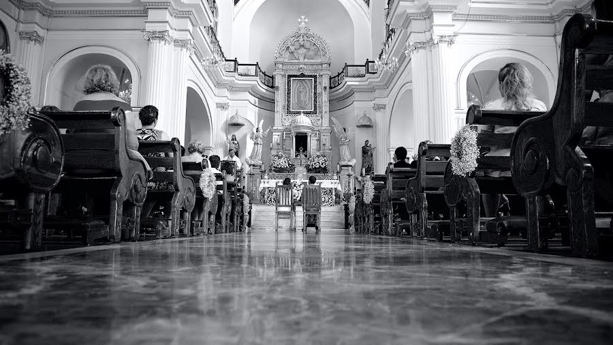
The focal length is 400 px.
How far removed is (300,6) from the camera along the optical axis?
695 inches

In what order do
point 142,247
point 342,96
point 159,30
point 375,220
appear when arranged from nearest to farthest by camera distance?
point 142,247, point 375,220, point 159,30, point 342,96

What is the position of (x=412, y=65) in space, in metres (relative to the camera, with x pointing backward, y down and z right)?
(-9.52, -2.54, 2.51)

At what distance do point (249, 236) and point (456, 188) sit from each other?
2.03 metres

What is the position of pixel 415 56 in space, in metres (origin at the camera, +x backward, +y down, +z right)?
(-9.44, -2.73, 2.55)

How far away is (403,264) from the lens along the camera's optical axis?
1.32 m

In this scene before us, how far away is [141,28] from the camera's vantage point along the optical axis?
29.7ft

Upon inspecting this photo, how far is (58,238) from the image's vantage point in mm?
3375

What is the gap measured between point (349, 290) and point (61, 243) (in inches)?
97.7

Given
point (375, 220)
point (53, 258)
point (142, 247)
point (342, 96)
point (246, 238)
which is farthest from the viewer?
point (342, 96)

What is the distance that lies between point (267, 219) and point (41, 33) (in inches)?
264

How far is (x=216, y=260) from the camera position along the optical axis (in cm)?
142

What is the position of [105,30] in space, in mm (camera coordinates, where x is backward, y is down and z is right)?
(-9078, -3210, -4549)

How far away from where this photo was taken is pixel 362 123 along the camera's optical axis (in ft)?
49.9

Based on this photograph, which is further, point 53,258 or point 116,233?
point 116,233

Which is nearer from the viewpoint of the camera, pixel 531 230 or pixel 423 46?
pixel 531 230

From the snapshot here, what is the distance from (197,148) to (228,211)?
4.93ft

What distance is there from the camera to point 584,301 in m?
0.71

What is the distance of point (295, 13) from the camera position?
17891 millimetres

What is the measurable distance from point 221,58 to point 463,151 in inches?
493

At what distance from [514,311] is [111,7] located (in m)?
10.4

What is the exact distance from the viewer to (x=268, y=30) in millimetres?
18031

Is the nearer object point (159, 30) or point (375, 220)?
point (375, 220)
